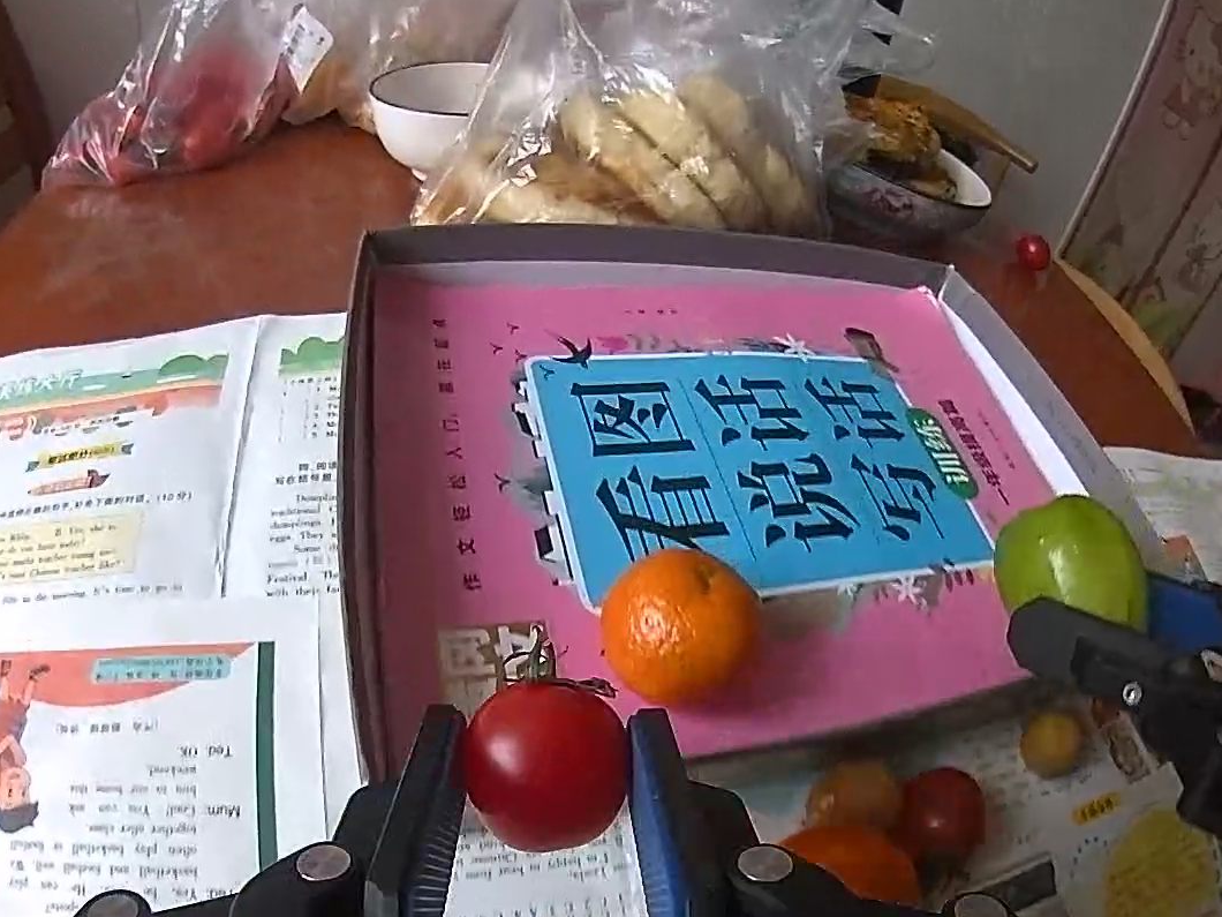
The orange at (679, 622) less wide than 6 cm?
Yes.
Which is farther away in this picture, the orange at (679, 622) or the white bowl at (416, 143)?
My answer is the white bowl.
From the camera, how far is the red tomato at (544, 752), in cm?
10.9 cm, roughly.
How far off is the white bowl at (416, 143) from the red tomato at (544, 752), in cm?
Close to 34.7 cm.
